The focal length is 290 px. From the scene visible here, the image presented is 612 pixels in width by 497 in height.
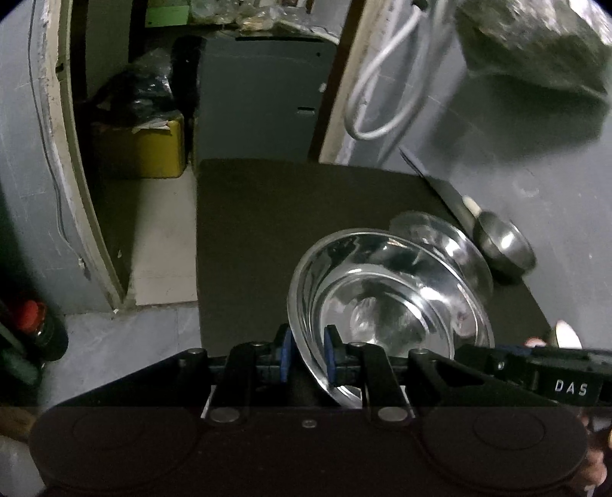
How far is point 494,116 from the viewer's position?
400mm

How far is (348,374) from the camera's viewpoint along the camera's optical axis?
0.314ft

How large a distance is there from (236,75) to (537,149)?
90.3cm

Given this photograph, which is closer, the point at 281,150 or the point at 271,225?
the point at 271,225

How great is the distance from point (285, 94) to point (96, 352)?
46.40 inches

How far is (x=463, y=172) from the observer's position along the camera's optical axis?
19.75 inches

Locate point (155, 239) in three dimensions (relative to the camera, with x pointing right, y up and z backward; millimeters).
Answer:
(-717, 104, -1204)

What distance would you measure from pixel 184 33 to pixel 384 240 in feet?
5.70

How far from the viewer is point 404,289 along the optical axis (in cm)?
21.7

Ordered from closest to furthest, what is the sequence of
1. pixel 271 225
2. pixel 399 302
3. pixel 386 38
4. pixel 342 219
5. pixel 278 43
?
1. pixel 399 302
2. pixel 271 225
3. pixel 342 219
4. pixel 386 38
5. pixel 278 43

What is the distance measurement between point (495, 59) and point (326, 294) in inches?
16.03

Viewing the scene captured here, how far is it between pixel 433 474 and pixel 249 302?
22.8 cm

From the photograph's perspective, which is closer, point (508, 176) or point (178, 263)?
point (508, 176)

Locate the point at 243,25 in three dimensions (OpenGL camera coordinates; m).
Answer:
(-0.253, 0.926, -0.810)

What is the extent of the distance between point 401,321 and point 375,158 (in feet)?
2.21

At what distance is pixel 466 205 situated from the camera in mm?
482

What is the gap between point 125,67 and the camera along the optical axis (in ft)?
3.35

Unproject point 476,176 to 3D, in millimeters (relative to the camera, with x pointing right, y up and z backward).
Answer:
(329, 166, -473)

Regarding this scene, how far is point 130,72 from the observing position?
102.2 centimetres

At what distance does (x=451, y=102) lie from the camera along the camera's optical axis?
19.33 inches

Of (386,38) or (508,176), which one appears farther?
(386,38)

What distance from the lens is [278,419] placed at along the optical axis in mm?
57

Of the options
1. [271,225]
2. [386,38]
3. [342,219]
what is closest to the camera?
[271,225]
